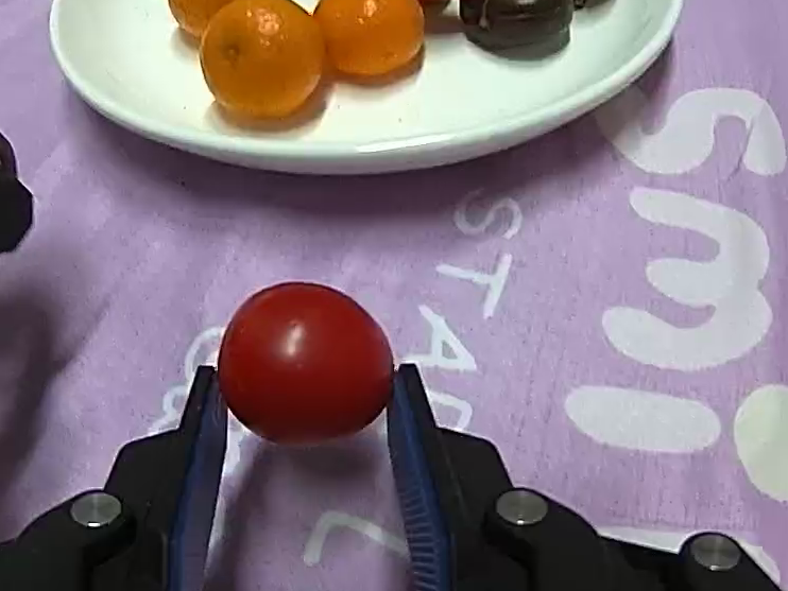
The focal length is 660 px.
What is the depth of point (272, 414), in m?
0.108
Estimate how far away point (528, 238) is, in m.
0.182
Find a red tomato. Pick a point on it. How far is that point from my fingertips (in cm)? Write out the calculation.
Where the fingertips would meet: at (318, 401), depth ~ 12.9 cm
Red tomato: at (306, 359), depth ~ 10.8 cm
Ahead = object depth - fingertip depth = 10.8 - 12.9 = -2.1 cm
Right of the fingertips ~ -0.2 cm
Down from the fingertips ~ -1.3 cm
Straight-line distance = sqrt(ahead**2 + right**2 + down**2) = sqrt((-2.1)**2 + (-0.2)**2 + (-1.3)**2) = 2.5 cm
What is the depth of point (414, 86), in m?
0.220
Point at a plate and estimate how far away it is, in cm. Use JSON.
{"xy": [117, 42], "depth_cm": 25.3}
